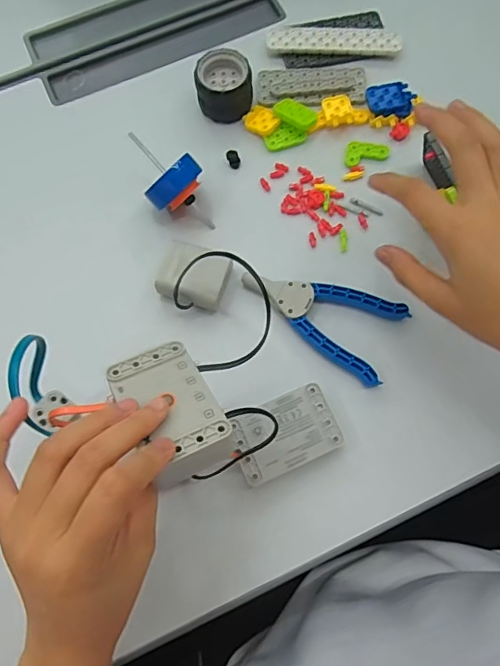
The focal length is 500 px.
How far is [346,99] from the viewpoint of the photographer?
449mm

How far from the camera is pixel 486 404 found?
377 millimetres

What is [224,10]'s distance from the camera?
1.650 ft

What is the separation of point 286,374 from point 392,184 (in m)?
0.16

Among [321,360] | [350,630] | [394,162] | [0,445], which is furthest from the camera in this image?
[394,162]

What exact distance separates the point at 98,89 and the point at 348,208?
0.27 m

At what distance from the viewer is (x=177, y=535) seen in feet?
1.16

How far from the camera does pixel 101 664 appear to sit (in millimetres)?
276

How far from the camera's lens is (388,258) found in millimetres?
343

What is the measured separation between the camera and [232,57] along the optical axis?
17.16 inches

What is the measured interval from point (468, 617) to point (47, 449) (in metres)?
0.26

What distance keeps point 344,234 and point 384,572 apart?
0.965 feet

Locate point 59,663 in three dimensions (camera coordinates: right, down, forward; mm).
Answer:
(-98, 169, 256)

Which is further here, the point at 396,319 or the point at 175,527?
the point at 396,319

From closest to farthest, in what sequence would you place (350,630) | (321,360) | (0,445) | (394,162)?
(0,445), (350,630), (321,360), (394,162)

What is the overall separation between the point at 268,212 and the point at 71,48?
0.27m

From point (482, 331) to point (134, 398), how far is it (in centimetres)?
20.9

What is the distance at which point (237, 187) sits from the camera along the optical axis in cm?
44.0

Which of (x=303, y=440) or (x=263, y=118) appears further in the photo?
(x=263, y=118)

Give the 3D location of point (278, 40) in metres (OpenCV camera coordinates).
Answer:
(0.027, -0.276, 0.473)

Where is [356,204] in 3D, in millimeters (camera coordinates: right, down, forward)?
(91, -110, 430)

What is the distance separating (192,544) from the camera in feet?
1.16

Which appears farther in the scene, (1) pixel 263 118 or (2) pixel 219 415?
(1) pixel 263 118
